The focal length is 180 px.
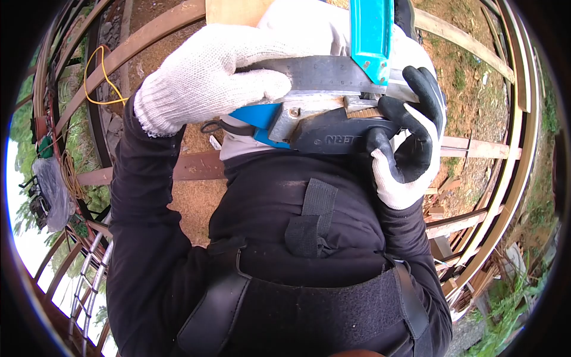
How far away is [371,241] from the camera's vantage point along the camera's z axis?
220 mm

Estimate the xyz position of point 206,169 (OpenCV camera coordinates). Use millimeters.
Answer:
(-252, -18, 529)

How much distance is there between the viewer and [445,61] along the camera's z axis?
0.932 meters

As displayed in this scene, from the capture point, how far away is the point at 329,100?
16.7 cm

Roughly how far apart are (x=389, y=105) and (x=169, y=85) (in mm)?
181

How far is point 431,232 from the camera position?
779mm

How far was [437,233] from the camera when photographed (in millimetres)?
788

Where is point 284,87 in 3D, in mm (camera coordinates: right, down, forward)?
(-4, -82, 158)

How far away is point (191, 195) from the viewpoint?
1.779 metres

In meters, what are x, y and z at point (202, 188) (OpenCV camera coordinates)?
(-0.857, 0.133, 1.689)

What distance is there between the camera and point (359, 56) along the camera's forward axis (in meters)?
0.129

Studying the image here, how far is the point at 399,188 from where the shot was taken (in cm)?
15.8

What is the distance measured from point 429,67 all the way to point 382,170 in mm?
273

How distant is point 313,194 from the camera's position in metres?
0.210

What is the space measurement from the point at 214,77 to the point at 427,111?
18.7 centimetres
